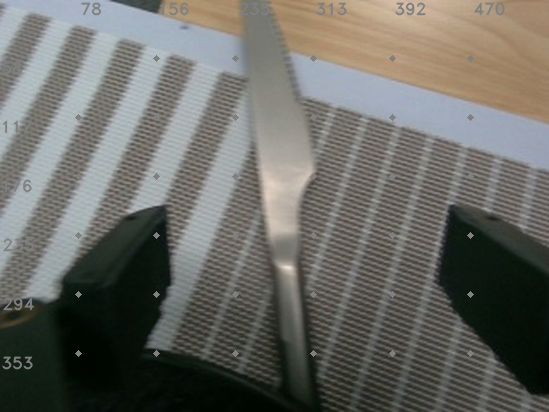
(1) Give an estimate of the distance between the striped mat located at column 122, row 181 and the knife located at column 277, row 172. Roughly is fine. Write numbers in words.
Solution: six centimetres
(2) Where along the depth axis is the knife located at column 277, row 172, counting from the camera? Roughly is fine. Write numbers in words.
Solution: fourteen centimetres
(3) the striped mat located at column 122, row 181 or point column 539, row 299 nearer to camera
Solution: point column 539, row 299
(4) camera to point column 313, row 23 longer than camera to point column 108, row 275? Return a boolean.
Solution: true
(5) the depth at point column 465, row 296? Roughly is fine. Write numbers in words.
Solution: eight centimetres
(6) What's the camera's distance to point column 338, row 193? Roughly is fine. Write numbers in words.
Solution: fourteen centimetres
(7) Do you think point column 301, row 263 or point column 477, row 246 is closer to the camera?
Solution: point column 477, row 246
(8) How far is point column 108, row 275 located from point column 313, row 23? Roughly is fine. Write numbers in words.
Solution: fourteen centimetres
